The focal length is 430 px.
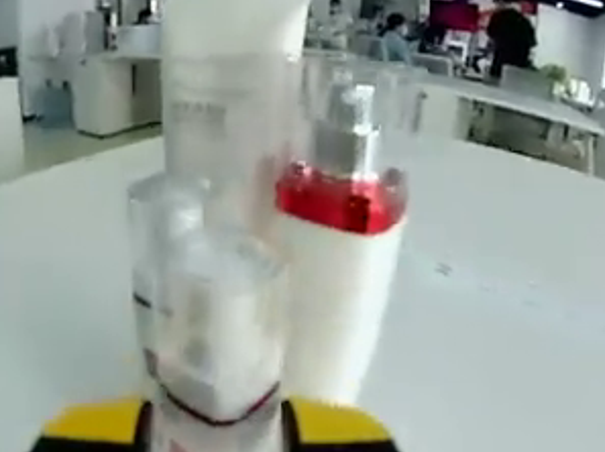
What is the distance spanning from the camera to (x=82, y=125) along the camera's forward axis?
3.485 metres

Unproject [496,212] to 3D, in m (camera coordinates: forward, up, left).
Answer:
(0.484, 0.014, -0.238)

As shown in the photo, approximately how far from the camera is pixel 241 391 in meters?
0.103

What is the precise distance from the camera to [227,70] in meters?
0.136

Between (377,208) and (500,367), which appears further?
(500,367)

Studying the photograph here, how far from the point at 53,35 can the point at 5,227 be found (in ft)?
13.886

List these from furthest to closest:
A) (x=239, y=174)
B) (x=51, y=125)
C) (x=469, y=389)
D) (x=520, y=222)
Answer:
(x=51, y=125), (x=520, y=222), (x=469, y=389), (x=239, y=174)

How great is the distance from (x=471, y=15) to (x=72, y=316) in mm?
4968

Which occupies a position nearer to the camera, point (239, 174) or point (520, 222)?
point (239, 174)

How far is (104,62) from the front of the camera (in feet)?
10.439

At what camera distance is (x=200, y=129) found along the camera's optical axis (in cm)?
14.3

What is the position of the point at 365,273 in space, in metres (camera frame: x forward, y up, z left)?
(0.125, -0.014, -0.019)

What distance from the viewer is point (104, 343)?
0.223m

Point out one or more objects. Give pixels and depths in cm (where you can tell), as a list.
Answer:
- tall white tube (235, 92): 13.7 cm
- red collar (339, 202): 12.1 cm
- small clear-capped bottle (214, 387)

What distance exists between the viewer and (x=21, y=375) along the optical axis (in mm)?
183

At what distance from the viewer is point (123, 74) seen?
11.154 ft

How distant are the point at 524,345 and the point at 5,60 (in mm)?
4946

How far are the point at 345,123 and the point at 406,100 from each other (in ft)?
7.121
